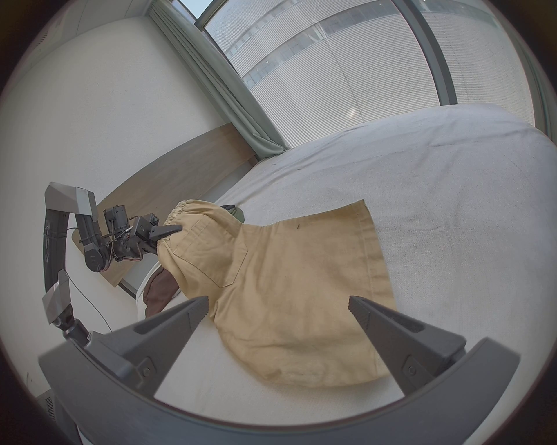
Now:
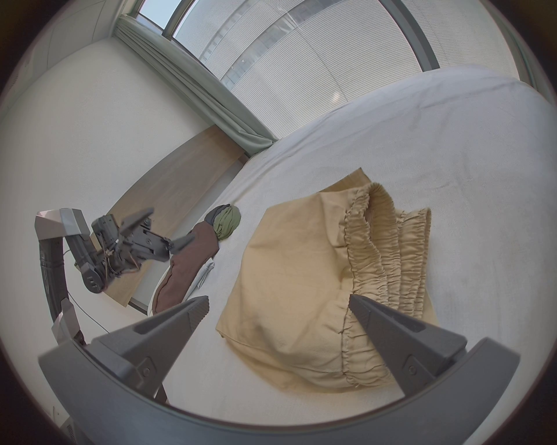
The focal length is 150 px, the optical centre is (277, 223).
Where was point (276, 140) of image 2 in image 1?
[287, 148]
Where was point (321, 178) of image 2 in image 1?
[325, 199]
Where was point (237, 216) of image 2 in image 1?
[241, 219]
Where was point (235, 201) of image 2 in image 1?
[240, 203]
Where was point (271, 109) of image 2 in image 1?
[288, 117]
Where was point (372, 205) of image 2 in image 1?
moved
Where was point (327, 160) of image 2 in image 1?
[333, 182]
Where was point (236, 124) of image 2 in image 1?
[251, 126]
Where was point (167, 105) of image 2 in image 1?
[187, 95]
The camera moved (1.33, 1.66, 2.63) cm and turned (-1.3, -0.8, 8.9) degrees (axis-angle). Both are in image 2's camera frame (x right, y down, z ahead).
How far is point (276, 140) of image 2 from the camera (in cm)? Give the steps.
In image 1: (287, 148)
Lens distortion: too large to triangulate
Depth by eye: about 116.4 cm
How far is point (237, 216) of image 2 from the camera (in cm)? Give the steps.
In image 1: (241, 219)
Lens distortion: small
Corrected for the turn = (241, 219) rotated by (1.3, 0.8, -8.9) degrees = (243, 221)
Parallax in x = 243 - 237 = 6 px, too small to triangulate
Depth by eye: about 47.2 cm
